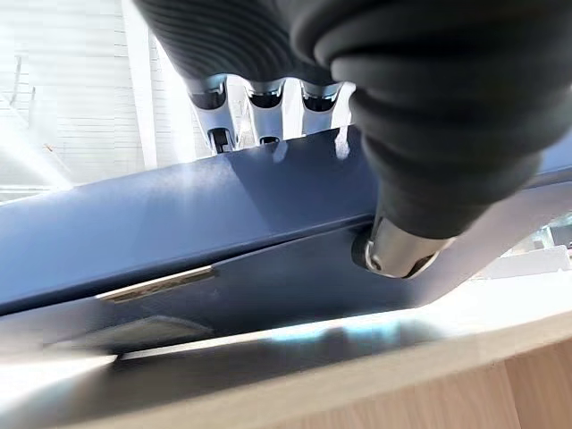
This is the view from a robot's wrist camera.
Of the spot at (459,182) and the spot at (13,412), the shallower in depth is the spot at (459,182).
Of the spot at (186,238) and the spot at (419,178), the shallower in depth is the spot at (419,178).
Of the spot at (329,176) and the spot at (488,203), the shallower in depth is the spot at (488,203).
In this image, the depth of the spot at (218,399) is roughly 9 cm.
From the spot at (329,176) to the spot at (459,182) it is 5 cm.
